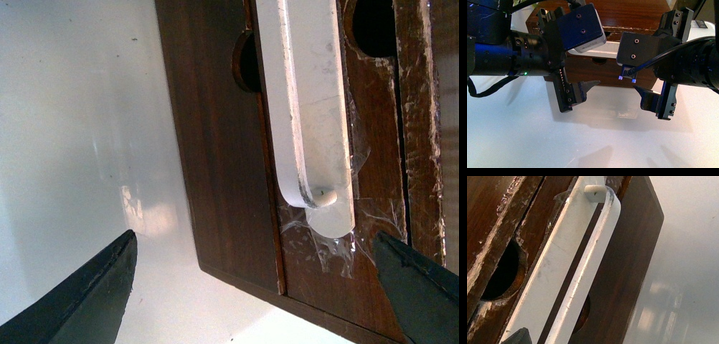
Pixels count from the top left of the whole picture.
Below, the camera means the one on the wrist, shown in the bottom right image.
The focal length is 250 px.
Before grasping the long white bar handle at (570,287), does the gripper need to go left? yes
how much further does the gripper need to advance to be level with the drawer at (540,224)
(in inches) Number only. 3.4
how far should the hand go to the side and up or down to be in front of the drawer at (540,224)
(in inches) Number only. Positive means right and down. (-2.0, -0.8)
